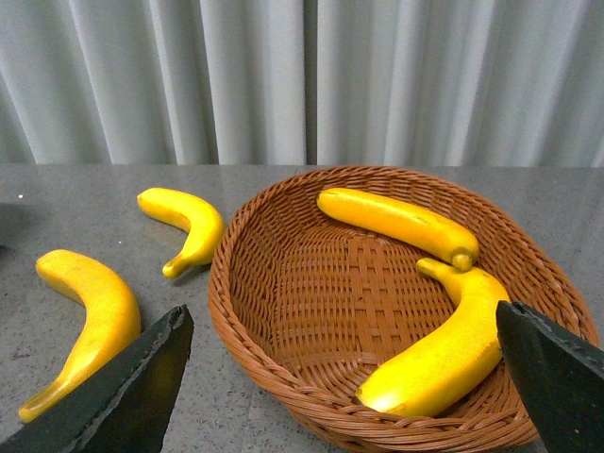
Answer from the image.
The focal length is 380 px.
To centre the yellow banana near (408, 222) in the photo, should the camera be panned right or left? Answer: Right.
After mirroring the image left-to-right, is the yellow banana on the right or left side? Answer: Left.
